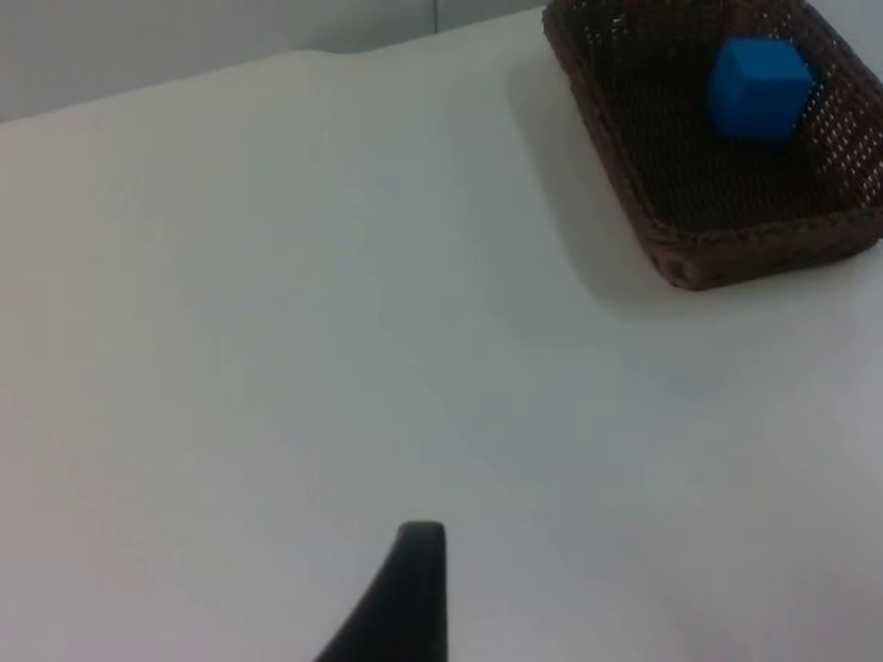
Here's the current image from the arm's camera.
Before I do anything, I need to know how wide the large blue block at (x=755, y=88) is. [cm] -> 7.1 centimeters
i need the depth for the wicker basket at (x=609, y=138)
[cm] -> 53.2 centimeters
